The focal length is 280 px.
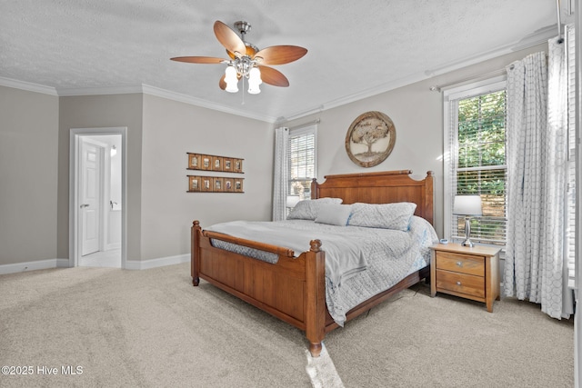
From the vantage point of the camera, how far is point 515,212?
269 centimetres

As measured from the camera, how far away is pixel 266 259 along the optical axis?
89.0 inches

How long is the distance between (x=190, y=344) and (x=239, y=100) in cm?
370

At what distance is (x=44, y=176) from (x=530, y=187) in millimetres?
6021

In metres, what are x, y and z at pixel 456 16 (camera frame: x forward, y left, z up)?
(2.43, -1.46, 1.56)

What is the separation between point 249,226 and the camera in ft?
10.0

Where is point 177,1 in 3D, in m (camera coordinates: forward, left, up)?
(2.21, 0.90, 1.54)

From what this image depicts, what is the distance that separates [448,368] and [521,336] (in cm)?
85

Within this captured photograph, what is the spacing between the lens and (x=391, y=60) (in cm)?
322

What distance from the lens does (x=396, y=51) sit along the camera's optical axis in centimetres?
301

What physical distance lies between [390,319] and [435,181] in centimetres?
189

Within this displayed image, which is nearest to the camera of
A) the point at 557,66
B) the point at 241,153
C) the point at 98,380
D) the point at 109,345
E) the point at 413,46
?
the point at 98,380

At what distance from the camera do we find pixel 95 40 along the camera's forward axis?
110 inches

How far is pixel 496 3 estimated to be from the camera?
2256 millimetres

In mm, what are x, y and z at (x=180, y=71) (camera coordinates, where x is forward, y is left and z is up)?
(3508, 1404, 1560)

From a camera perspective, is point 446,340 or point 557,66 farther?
point 557,66

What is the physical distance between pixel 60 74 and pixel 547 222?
570 centimetres

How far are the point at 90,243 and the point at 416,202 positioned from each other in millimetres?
5609

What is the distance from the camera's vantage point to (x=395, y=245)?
262 centimetres

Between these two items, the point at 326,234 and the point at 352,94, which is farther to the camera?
the point at 352,94

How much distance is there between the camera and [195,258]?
3.22 meters

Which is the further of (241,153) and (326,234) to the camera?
(241,153)

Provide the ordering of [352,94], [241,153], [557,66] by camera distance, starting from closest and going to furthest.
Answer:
1. [557,66]
2. [352,94]
3. [241,153]
